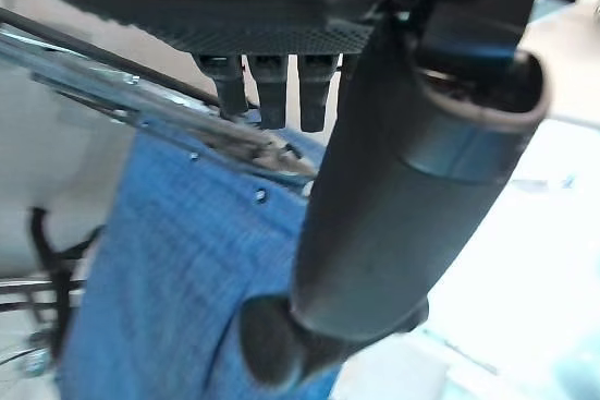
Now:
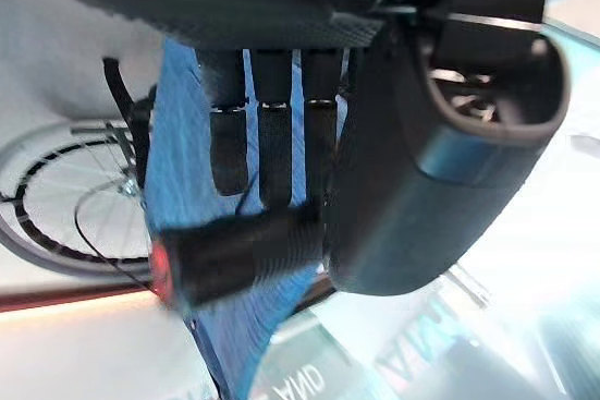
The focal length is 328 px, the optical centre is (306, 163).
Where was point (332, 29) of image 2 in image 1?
on the gripper
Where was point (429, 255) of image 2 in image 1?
on the gripper
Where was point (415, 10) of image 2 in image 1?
on the gripper
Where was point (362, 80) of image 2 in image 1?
on the gripper
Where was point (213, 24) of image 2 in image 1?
on the gripper
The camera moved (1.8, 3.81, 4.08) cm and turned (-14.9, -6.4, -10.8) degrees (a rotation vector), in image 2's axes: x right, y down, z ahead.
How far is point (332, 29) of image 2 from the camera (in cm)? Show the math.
Match in image 1: it moves with the camera, so can't triangulate
Depth ≈ 6.2 cm
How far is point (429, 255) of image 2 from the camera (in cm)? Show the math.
Match in image 1: it moves with the camera, so can't triangulate
Depth ≈ 6.7 cm
